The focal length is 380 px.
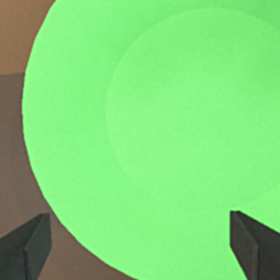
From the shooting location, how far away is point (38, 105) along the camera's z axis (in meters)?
0.228

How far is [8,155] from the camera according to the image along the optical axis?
0.256m

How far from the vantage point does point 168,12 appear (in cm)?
22.9

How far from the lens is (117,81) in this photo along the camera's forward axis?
0.240 metres

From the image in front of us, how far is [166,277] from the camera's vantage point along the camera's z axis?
0.253 meters

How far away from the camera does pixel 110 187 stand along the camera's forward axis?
0.252 meters

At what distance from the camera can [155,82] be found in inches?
9.45

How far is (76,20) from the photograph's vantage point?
0.717 feet

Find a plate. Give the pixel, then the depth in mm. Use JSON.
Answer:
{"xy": [218, 96], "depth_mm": 242}
